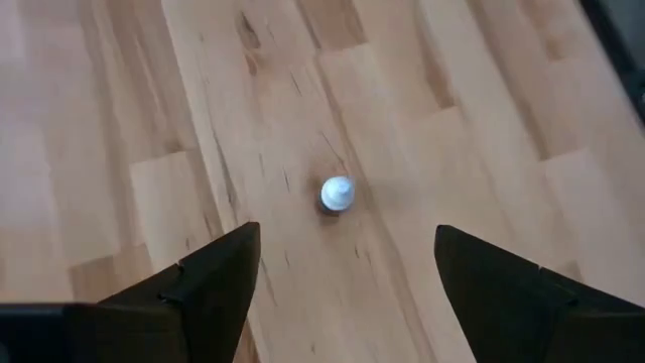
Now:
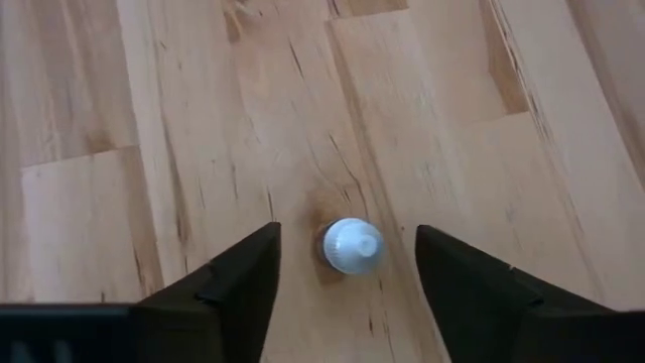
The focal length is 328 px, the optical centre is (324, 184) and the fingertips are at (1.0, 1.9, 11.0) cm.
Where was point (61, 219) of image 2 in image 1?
[156, 195]
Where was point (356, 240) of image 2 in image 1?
[336, 186]
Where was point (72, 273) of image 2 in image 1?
[166, 228]
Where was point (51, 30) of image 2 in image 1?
[139, 81]
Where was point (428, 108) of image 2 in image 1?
[387, 109]
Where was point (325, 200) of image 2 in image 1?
[320, 174]
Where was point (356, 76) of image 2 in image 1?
[336, 92]
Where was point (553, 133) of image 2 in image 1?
[474, 122]
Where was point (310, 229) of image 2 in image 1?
[312, 193]
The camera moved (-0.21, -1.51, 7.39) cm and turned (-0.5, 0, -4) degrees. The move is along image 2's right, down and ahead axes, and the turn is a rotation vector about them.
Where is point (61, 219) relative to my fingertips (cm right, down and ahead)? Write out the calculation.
Same point in image 1: (156, 195)
Lens distortion: small
Without the rotation = (156, 195) rotated by (0.5, 0, 4) degrees = (156, 180)
Shift in x = 156 - 61 = 95 px
Pixels from centre = 156 - 324 = -168 px
Depth = (focal length * move right - pixels from centre * move ahead) / shift = (328 * (-0.21) - (-168) * 7.39) / 95 = (-68.88 - (-1241.52)) / 95 = 1172.64 / 95 = 12.3 cm
Right of the camera = (x - centre x) * depth / focal length = (61 - 324) * 12.3 / 328 = -9.9 cm
Down from the camera = (y - centre y) * depth / focal length = (219 - 184) * 12.3 / 328 = 1.3 cm
From the fingertips = (right, down, depth) - fingertips = (-9.9, 1.3, 12.3) - (1.0, 1.9, 11.0) = (-10.9, -0.6, 1.3) cm
If I closed now, would that point be between the fingertips? no
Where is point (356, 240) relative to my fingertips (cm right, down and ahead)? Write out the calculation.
Same point in image 1: (336, 186)
Lens distortion: small
Without the rotation = (336, 186) rotated by (0.5, 0, 4) degrees = (336, 184)
Shift in y = 184 - 240 = -56 px
Pixels from centre = 184 - 184 = 0 px
Depth = (focal length * move down - pixels from centre * move ahead) / shift = (328 * (-1.51) - 0 * 7.39) / (-56) = (-495.28 - 0) / (-56) = -495.28 / (-56) = 8.8 cm
Right of the camera = (x - centre x) * depth / focal length = (356 - 324) * 8.8 / 328 = 0.9 cm
Down from the camera = (y - centre y) * depth / focal length = (240 - 184) * 8.8 / 328 = 1.5 cm
From the fingertips = (right, down, depth) - fingertips = (0.9, 1.5, 8.8) - (1.0, 1.9, 11.0) = (-0.1, -0.4, -2.2) cm
If I closed now, would that point be between the fingertips? maybe
